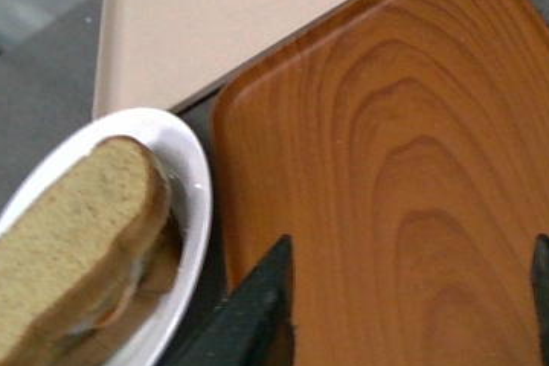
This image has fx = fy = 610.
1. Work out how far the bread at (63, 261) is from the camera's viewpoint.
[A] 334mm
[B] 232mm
[A]
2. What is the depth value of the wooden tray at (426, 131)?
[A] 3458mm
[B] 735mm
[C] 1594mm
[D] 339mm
[D]
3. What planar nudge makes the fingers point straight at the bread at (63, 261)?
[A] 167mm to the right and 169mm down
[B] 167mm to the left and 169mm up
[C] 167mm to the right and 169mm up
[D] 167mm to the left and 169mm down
[D]
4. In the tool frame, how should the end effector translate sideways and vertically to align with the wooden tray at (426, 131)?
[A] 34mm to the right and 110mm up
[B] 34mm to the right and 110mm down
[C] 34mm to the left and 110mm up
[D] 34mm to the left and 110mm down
[B]
